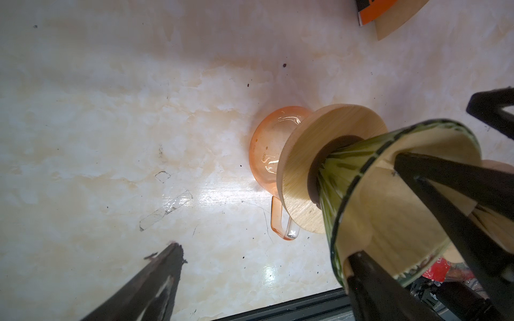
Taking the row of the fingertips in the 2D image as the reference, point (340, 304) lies below it.
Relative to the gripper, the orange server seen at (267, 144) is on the right.
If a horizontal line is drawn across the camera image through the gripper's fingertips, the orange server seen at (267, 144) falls above it.
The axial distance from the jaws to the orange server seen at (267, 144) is 5.6 inches.
